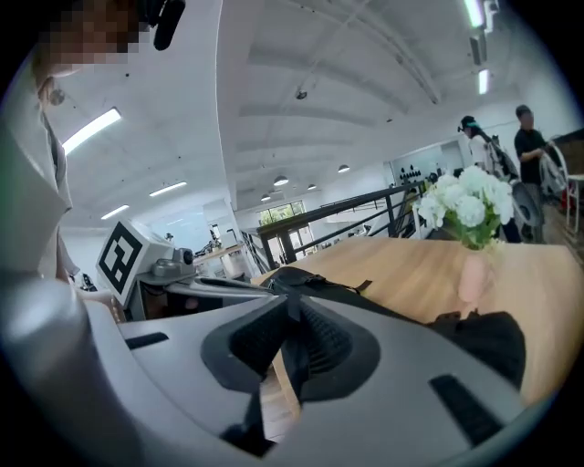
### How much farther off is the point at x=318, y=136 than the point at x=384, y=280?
3.73 meters

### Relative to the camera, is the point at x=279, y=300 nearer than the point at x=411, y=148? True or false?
True

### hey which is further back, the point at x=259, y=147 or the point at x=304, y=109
The point at x=259, y=147

